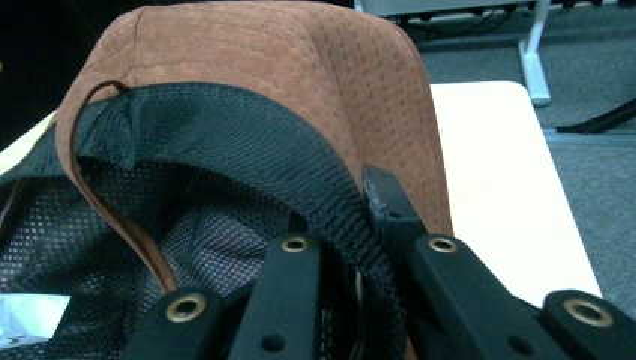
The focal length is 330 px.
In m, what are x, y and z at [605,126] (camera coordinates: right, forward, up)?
(0.952, 1.071, 0.175)

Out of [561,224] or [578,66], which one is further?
[578,66]

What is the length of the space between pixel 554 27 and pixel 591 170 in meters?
1.03

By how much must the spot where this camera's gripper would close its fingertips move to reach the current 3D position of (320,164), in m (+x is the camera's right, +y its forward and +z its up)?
(-0.008, -0.027, 0.011)

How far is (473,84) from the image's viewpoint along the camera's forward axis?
42.2 centimetres

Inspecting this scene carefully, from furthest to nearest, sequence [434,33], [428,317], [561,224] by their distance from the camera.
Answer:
[434,33] → [561,224] → [428,317]

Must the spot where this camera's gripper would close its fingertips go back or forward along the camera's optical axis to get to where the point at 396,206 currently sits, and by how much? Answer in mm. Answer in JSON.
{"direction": "back", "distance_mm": 27}

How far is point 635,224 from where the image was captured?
0.87 metres

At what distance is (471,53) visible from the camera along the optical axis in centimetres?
162.4

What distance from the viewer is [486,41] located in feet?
5.50

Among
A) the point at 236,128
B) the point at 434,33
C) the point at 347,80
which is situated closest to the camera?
the point at 236,128

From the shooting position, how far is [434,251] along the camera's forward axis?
0.232 feet

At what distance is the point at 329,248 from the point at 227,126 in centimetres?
4.3

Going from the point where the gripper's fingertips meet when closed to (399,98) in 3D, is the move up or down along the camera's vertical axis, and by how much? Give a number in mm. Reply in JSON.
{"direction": "up", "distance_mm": 48}

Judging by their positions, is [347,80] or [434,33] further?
[434,33]

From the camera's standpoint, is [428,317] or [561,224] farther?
[561,224]

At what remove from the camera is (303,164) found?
3.29 inches

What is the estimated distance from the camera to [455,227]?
28.5 cm

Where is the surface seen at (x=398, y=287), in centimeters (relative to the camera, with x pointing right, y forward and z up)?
(1.9, 7.7, -2.5)

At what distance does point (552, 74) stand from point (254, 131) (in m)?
1.71

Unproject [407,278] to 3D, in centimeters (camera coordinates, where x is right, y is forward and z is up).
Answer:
(2.1, 7.7, -2.3)

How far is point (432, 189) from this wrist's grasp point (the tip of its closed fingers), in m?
0.08

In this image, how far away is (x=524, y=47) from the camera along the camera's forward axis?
150.7 cm

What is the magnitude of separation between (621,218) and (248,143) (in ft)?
3.86

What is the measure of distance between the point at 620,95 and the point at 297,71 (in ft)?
5.28

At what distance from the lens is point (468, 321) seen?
0.170 ft

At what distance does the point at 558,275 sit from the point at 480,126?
0.18m
